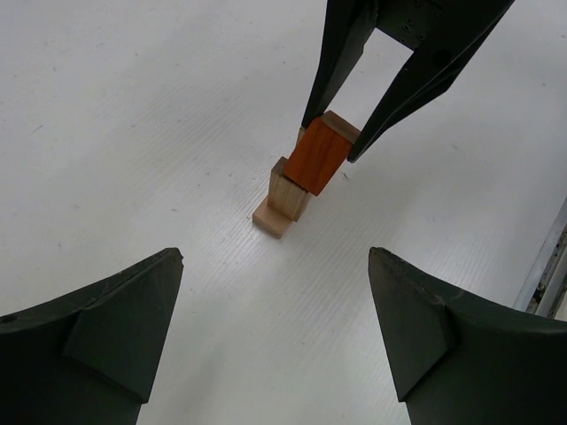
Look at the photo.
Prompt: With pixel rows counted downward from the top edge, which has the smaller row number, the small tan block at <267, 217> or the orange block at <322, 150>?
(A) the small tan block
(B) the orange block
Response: B

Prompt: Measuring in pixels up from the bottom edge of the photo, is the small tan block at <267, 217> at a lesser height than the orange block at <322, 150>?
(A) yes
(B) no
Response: A

